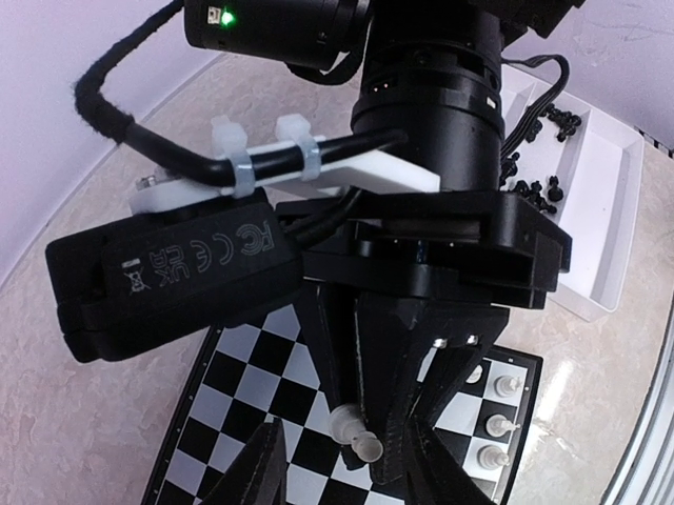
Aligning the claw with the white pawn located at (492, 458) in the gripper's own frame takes 11.5 cm to the right and 15.6 cm down.
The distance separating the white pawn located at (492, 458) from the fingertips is 21.0 cm.
